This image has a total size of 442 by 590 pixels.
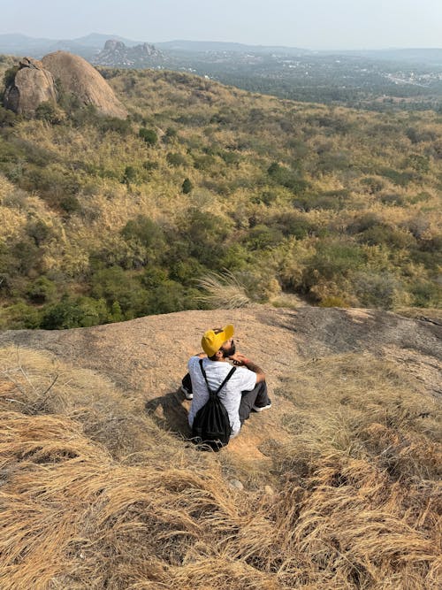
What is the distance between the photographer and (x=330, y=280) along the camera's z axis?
10.5 m

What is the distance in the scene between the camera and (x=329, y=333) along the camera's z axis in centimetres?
589

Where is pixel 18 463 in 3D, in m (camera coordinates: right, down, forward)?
(-1.22, 1.01, 2.15)

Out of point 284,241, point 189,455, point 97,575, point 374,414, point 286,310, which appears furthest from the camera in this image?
point 284,241

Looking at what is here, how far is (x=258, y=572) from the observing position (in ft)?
5.59

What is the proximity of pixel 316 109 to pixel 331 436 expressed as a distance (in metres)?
47.5

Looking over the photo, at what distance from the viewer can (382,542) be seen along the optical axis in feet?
6.25

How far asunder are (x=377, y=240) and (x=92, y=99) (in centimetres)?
2016

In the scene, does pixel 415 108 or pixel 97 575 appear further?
pixel 415 108

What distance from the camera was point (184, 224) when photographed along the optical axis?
12930mm

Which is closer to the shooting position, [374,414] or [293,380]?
[374,414]

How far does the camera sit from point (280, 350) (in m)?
5.26

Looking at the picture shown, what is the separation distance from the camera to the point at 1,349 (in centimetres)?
409

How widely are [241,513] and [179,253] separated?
991 centimetres

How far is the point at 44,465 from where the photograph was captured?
86.6 inches

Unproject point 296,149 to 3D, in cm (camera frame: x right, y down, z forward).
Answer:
(564, -1087, 2672)

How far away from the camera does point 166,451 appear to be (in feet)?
8.50

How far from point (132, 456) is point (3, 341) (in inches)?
136

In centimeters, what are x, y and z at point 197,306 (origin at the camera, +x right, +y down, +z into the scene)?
(-51, 25, 786)

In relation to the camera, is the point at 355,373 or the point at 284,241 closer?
the point at 355,373

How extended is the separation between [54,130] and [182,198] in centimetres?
942

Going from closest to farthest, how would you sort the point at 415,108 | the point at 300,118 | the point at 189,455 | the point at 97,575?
the point at 97,575, the point at 189,455, the point at 300,118, the point at 415,108

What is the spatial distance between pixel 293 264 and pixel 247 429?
27.9 ft
